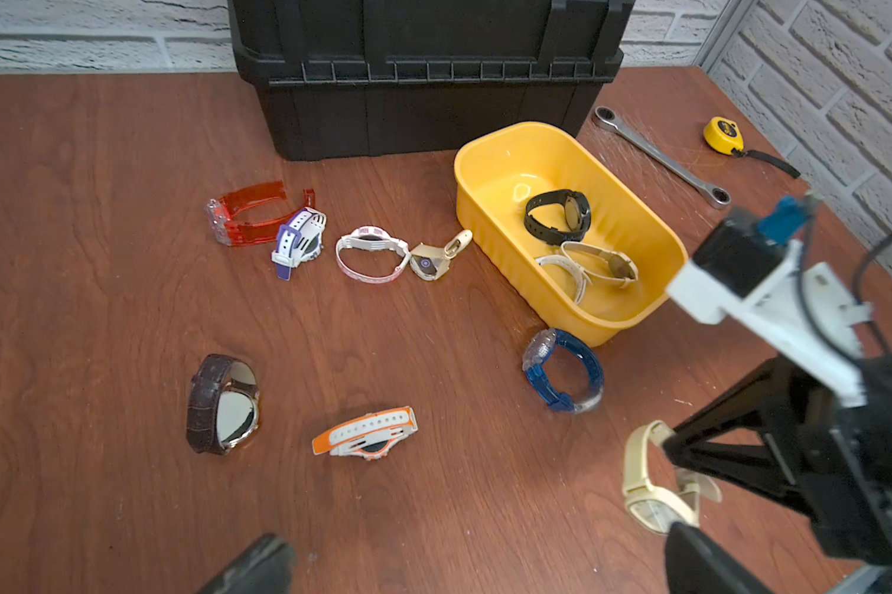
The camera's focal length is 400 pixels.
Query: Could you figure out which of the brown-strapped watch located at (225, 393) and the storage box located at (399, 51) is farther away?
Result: storage box
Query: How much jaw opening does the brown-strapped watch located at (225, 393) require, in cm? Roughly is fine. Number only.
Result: 5
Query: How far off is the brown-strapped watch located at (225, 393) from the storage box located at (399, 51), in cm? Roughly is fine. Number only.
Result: 32
